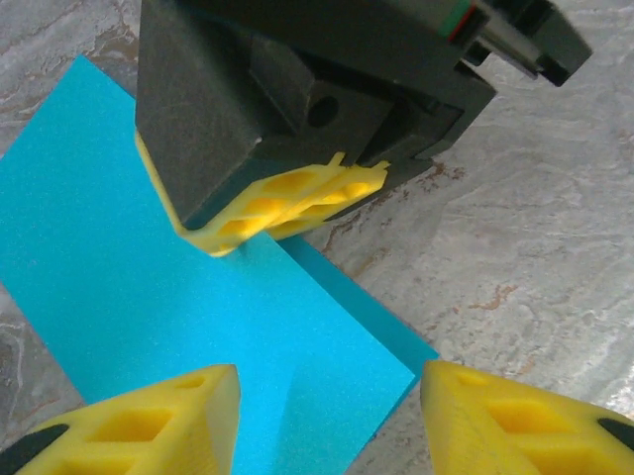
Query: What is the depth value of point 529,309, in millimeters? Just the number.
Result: 122
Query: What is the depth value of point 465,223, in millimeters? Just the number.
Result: 133
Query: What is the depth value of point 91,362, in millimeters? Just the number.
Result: 141
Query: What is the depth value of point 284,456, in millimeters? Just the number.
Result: 114
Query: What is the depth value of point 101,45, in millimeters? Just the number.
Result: 194
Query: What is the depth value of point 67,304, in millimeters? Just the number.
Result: 148
